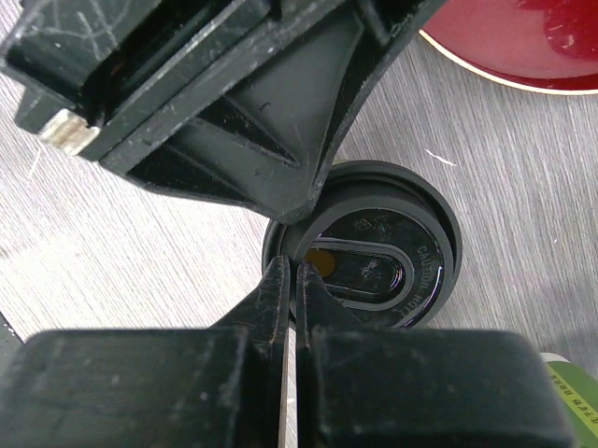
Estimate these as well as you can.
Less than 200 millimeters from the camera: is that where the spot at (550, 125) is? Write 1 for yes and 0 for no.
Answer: 0
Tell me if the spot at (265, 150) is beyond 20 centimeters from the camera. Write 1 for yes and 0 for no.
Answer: 0
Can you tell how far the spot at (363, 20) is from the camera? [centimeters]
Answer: 7 centimeters
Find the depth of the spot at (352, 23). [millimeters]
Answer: 76 millimeters
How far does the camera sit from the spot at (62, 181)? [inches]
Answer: 11 inches
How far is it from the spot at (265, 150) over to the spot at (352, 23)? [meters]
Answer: 0.04 meters
